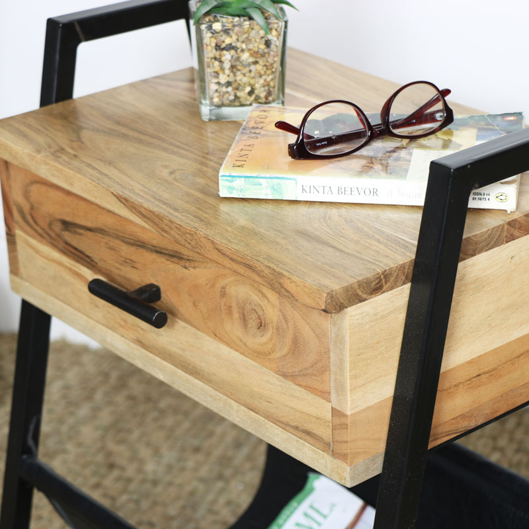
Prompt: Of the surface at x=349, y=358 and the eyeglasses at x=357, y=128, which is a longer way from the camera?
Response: The eyeglasses at x=357, y=128 is farther.

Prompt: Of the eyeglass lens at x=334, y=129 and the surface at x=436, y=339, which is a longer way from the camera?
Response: The eyeglass lens at x=334, y=129 is farther.

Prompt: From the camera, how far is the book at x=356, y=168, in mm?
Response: It's about 788 mm away.

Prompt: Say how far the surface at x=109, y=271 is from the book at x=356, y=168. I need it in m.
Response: Approximately 0.210 m.

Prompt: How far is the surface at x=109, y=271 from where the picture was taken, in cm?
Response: It's roughly 88.2 cm from the lens.

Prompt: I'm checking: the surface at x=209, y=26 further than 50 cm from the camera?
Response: yep

